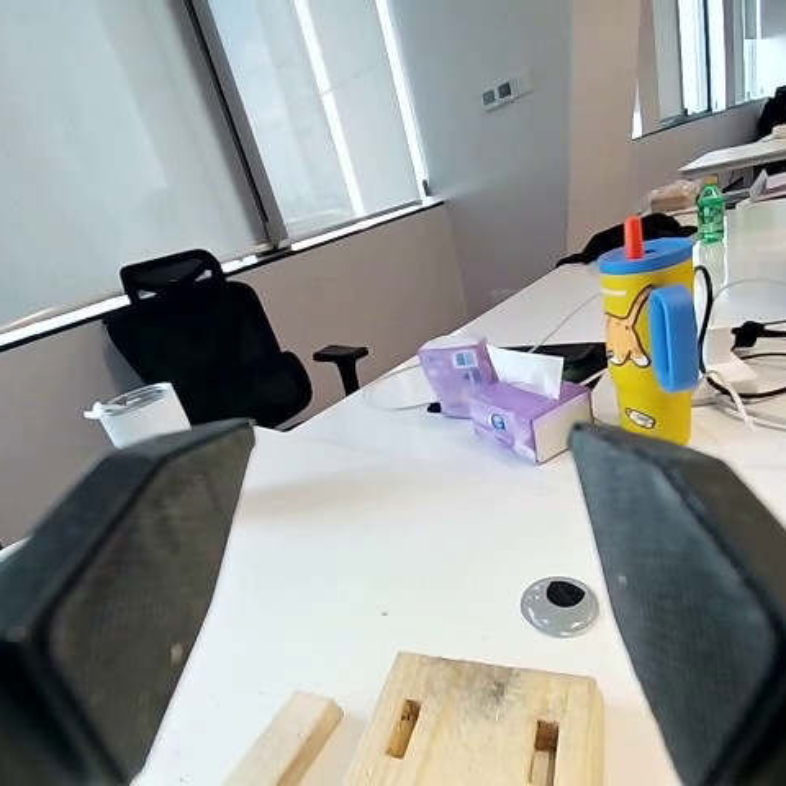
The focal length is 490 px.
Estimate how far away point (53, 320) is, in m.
1.512
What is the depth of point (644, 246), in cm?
47.4
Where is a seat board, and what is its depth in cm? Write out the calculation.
Position in the image: (480, 727)
Edge pixels: (370, 719), (603, 719)
Apparent span = 603 - 370 = 233 px
True span ≈ 11.0 cm
Distance from the camera = focal length * true span / apparent span = 490 * 11.0 / 233 = 23.1 cm
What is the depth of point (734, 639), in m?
0.056
